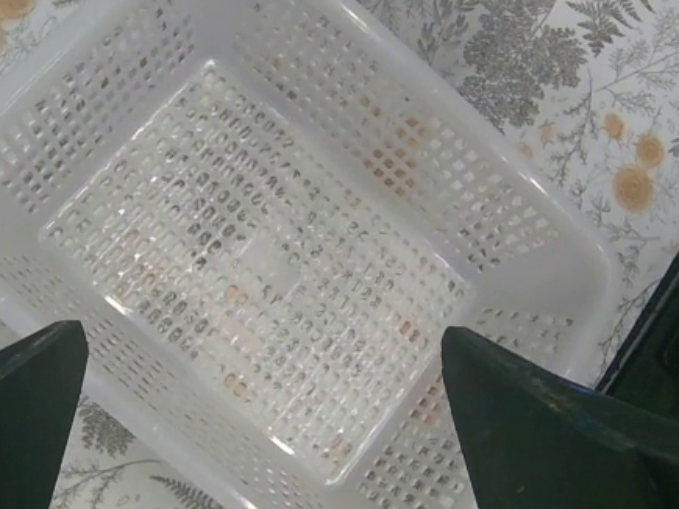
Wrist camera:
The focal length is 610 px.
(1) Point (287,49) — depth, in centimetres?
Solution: approximately 41.1 cm
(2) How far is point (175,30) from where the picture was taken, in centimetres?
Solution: approximately 39.4 cm
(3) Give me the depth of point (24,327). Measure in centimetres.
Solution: approximately 28.4 cm
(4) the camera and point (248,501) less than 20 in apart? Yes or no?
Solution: yes
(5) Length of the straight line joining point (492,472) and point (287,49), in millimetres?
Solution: approximately 348 mm
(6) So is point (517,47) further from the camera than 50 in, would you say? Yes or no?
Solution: no
